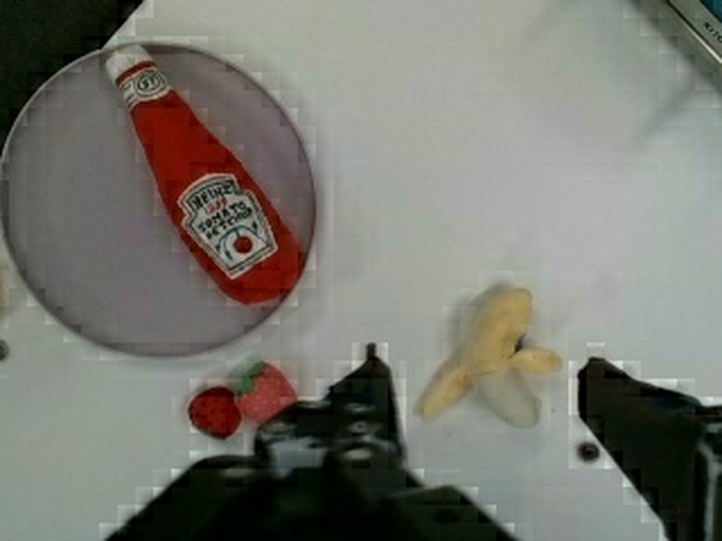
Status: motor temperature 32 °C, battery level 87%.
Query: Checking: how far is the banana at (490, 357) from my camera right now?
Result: 55.5 cm.
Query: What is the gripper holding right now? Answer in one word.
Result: Nothing
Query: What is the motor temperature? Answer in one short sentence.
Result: The motor temperature is 32 °C.
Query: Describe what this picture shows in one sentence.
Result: A gripper is over a white surface with a toy peeled banana, two strawberry-like items and a round plate holding a red ketchup bottle toy.
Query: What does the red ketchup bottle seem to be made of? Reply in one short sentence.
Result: It seems to be made of soft fabric, like a plush toy.
